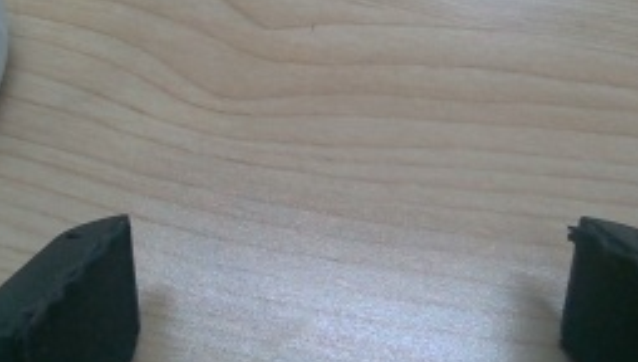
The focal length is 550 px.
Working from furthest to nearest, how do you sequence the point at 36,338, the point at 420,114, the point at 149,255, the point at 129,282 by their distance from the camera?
the point at 420,114 > the point at 149,255 > the point at 129,282 > the point at 36,338

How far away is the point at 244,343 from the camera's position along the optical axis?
100mm

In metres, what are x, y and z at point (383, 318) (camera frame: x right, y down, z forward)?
(0.012, 0.026, 0.103)

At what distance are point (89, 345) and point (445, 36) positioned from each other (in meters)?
0.11

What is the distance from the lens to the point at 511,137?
0.13 metres

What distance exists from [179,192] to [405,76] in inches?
2.40

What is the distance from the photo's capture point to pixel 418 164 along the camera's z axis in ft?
0.40

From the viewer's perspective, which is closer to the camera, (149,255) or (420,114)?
(149,255)

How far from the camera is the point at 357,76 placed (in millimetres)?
135

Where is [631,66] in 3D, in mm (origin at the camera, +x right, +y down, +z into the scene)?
(78, -28, 139)

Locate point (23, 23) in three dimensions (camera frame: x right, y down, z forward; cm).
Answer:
(-7.7, -4.1, 14.2)

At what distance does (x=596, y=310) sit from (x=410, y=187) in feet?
0.16

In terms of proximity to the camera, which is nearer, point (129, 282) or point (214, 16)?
point (129, 282)

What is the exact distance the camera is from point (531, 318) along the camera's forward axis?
10.4 centimetres

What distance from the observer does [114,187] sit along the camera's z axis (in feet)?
0.38

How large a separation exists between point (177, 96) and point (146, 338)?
2.29 inches

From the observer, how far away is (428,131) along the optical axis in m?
0.13

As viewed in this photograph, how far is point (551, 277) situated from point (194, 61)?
9.5 cm

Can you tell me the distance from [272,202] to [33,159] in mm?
55

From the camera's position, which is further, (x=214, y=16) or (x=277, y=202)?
(x=214, y=16)

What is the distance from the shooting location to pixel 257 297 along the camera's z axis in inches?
4.10

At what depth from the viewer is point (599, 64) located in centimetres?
13.9

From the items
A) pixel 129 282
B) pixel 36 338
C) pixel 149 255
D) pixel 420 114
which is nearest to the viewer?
pixel 36 338
